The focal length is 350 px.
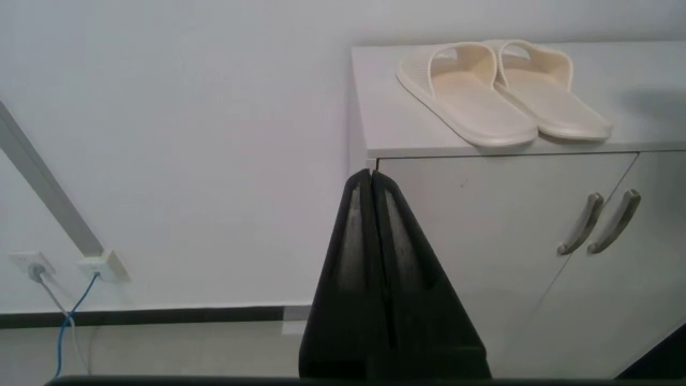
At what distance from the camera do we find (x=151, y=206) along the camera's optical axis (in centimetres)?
62.1

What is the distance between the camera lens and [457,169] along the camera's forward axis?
0.29m

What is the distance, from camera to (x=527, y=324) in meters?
0.47

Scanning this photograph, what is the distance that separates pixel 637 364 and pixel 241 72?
76.5 centimetres

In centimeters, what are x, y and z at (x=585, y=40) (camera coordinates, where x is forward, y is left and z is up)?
(49.4, -35.3, 22.4)

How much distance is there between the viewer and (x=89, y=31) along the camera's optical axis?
445 mm

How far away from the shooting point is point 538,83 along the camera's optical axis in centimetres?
32.9

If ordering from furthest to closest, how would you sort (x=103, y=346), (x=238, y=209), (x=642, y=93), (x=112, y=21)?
(x=103, y=346) > (x=238, y=209) > (x=112, y=21) > (x=642, y=93)

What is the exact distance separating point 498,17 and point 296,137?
1.079ft

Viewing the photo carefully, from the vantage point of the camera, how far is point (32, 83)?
480 millimetres

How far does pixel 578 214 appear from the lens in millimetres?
334

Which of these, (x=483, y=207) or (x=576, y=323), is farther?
(x=576, y=323)

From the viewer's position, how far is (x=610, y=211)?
332 millimetres

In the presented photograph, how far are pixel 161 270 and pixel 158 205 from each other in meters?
0.18

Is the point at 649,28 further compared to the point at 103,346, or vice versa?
the point at 103,346

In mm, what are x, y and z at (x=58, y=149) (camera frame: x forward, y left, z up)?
(544, 436, 74)

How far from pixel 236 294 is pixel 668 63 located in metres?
0.83

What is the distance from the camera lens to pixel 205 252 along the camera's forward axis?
27.59 inches

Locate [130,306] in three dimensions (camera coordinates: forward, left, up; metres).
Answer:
(0.803, 0.480, -0.252)

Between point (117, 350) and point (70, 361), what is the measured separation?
0.322ft

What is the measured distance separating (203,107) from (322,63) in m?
0.19

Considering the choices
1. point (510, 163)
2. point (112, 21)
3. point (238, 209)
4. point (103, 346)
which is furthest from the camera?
point (103, 346)
